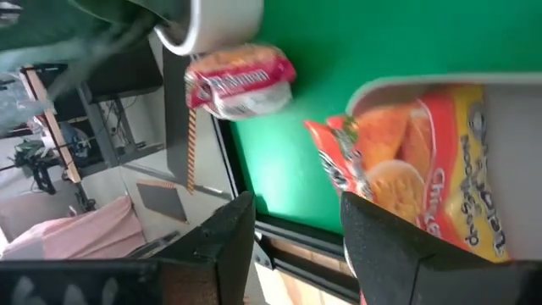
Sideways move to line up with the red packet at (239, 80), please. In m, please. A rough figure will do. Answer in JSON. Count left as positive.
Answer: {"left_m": 0.04}
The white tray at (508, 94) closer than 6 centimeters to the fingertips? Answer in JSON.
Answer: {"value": false}
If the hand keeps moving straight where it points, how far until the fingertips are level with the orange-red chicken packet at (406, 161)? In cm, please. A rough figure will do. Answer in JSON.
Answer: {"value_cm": 3}
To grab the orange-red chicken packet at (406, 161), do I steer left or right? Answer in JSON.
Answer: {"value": "right"}
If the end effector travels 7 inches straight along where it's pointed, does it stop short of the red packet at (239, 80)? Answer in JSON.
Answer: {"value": false}
